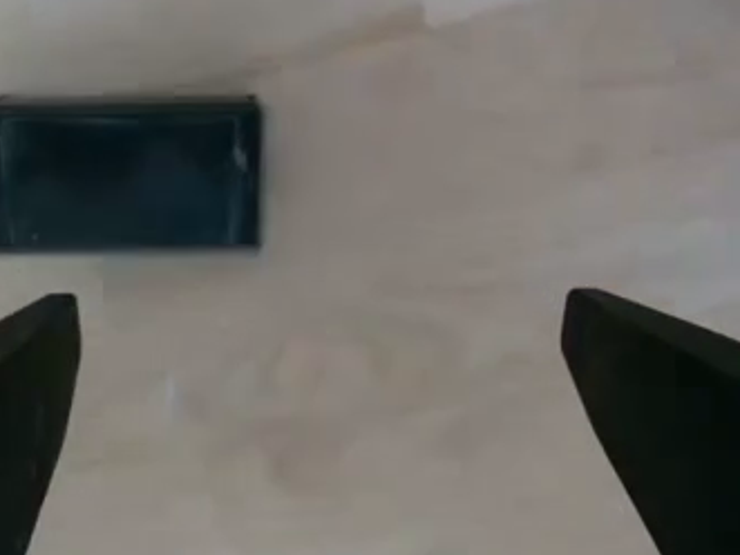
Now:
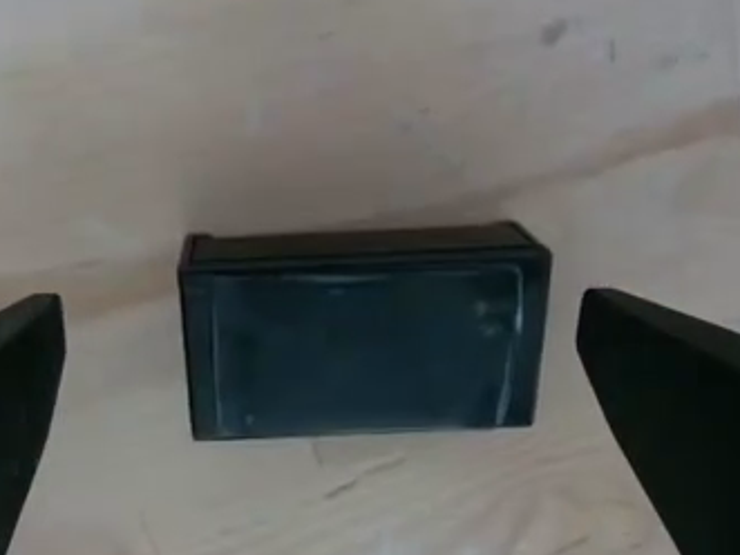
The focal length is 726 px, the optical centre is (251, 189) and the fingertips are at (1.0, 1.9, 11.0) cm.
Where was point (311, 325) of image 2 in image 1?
[84, 159]
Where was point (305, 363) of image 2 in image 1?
[77, 190]
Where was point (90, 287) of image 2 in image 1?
out of view
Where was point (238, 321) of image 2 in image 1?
[24, 154]
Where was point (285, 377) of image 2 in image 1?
[61, 201]
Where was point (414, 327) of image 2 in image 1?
[162, 163]
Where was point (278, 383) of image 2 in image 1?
[58, 207]
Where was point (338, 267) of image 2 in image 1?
[105, 114]
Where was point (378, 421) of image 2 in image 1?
[138, 238]
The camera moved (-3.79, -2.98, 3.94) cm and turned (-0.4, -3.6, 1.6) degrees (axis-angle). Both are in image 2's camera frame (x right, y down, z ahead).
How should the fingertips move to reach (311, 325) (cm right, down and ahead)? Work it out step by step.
Same point in image 1: (84, 159)
Lens distortion: small
With the camera's turn undone = (84, 159) rotated by (0.4, 3.6, -1.6) degrees = (131, 158)
Disparity in x = 131 - 311 = -180 px
Pixels from centre = 131 - 251 = -120 px
Depth = (focal length * move right - pixels from centre * move ahead) / disparity = (726 * (-3.79) - (-120) * 3.94) / (-180) = (-2751.54 - (-472.8)) / (-180) = -2278.74 / (-180) = 12.7 cm
Right of the camera = (x - centre x) * depth / focal length = (311 - 251) * 12.7 / 726 = 1.0 cm
Down from the camera = (y - centre y) * depth / focal length = (325 - 189) * 12.7 / 726 = 2.4 cm
From the fingertips = (right, down, depth) - fingertips = (1.0, 2.4, 12.7) - (1.0, 1.9, 11.0) = (0.0, 0.5, 1.7) cm
Between the fingers? maybe
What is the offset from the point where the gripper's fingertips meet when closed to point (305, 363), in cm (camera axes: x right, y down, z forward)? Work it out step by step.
Same point in image 1: (77, 190)
Lens distortion: small
With the camera's turn undone = (77, 190) rotated by (0.4, 3.6, -1.6) degrees = (125, 189)
Disparity in x = 125 - 305 = -180 px
Pixels from centre = 125 - 251 = -126 px
Depth = (focal length * move right - pixels from centre * move ahead) / disparity = (726 * (-3.79) - (-126) * 3.94) / (-180) = (-2751.54 - (-496.44)) / (-180) = -2255.1 / (-180) = 12.5 cm
Right of the camera = (x - centre x) * depth / focal length = (305 - 251) * 12.5 / 726 = 0.9 cm
Down from the camera = (y - centre y) * depth / focal length = (363 - 189) * 12.5 / 726 = 3.0 cm
From the fingertips = (right, down, depth) - fingertips = (0.9, 3.0, 12.5) - (1.0, 1.9, 11.0) = (-0.1, 1.1, 1.5) cm
Between the fingers? maybe
